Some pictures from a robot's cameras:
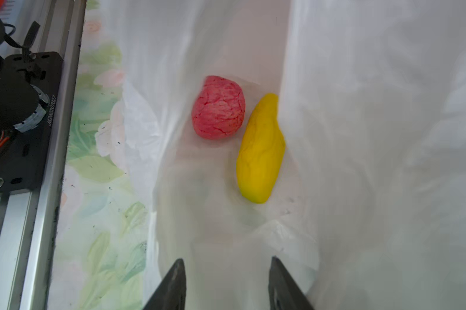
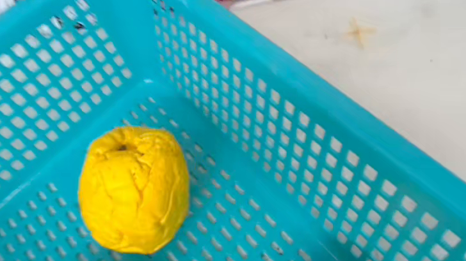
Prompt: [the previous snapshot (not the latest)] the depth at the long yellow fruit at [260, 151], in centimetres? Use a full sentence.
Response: Looking through the camera, the long yellow fruit at [260, 151] is about 21.3 centimeters away.

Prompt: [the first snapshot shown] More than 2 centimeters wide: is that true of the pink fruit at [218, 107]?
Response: Yes.

